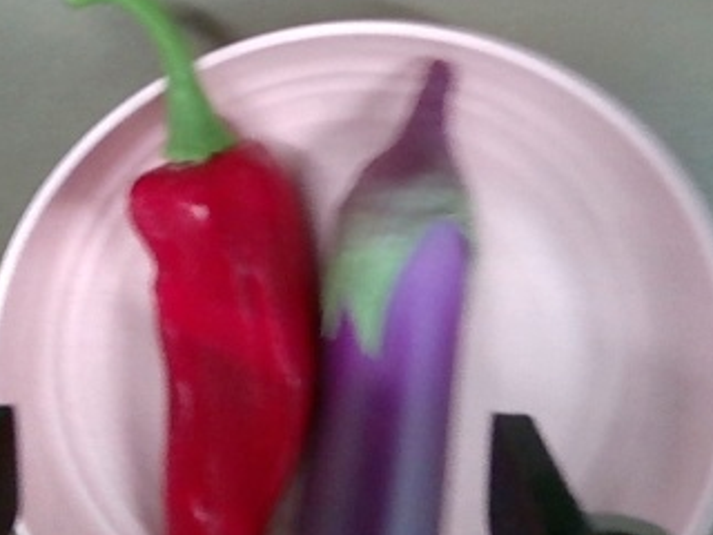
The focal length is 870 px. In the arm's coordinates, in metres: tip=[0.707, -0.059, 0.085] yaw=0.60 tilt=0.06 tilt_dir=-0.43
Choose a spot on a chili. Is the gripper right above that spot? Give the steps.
Chili: pixel (230, 355)
Going straight down, the gripper lands at: (259, 373)
Error right in the image: about -0.007 m
Error up in the image: about 0.005 m
Image right, in the arm's axes = (cos(yaw), sin(yaw)) = (cos(0.60), sin(0.60)) = (0.825, 0.565)
Image up, in the arm's axes = (-sin(yaw), cos(yaw)) = (-0.565, 0.825)
Move = error right * image right + error up * image up = -0.007 * (0.825, 0.565) + 0.005 * (-0.565, 0.825) = (-0.009, 0.000) m
Goal = tip + move = (0.707, -0.059) + (-0.009, 0.000) = (0.698, -0.059) m
Distance to move = sqrt((-0.009)^2 + 0.000^2) = 0.009 m
Lined up (within 0.02 m)? 0.009 < 0.02, so yes
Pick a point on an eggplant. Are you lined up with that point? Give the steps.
Eggplant: pixel (386, 422)
Going straight down, the gripper lands at: (259, 373)
Error right in the image: about 0.030 m
Error up in the image: about -0.010 m
Image right, in the arm's axes = (cos(yaw), sin(yaw)) = (cos(0.60), sin(0.60)) = (0.825, 0.565)
Image up, in the arm's axes = (-sin(yaw), cos(yaw)) = (-0.565, 0.825)
Move = error right * image right + error up * image up = 0.030 * (0.825, 0.565) + (-0.010) * (-0.565, 0.825) = (0.030, 0.009) m
Goal = tip + move = (0.707, -0.059) + (0.030, 0.009) = (0.737, -0.050) m
Distance to move = sqrt(0.030^2 + 0.009^2) = 0.031 m
Lined up (within 0.02 m)? 0.031 >= 0.02, so no
